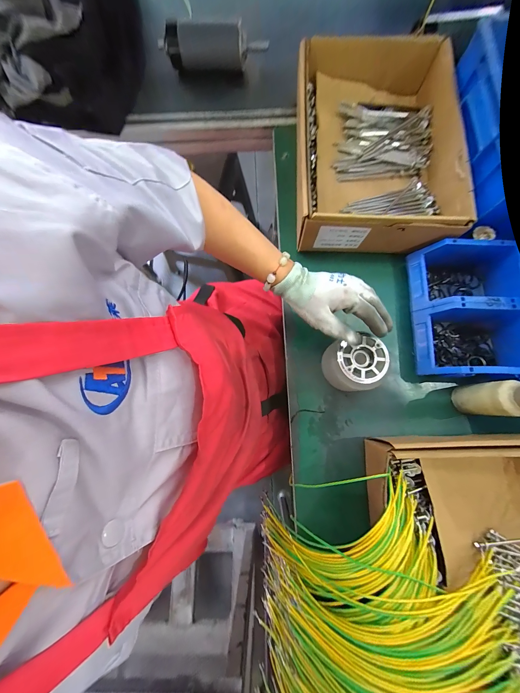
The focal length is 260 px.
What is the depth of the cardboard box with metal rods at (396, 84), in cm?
46.4
